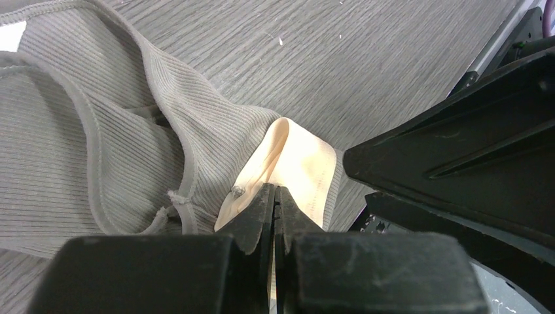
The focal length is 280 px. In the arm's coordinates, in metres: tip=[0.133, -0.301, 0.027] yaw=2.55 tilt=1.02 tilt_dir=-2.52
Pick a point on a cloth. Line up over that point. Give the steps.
Cloth: at (127, 144)
Going straight down, the gripper lands at: (257, 190)
Gap right in the image ≈ -0.068 m
Gap up in the image ≈ 0.023 m
Image right, in the arm's axes = (cos(yaw), sin(yaw)) = (cos(2.55), sin(2.55)) = (-0.830, 0.558)
Image up, in the arm's axes = (-sin(yaw), cos(yaw)) = (-0.558, -0.830)
Move = gap right × image right + gap up × image up = -0.068 × (-0.830, 0.558) + 0.023 × (-0.558, -0.830) = (0.044, -0.057) m
Target = tip + move = (0.133, -0.301) + (0.044, -0.057) = (0.177, -0.358) m
Length of the move = √(0.044² + (-0.057)²) = 0.072 m
Already lined up (within 0.02 m)? 0.072 ≥ 0.02, so no
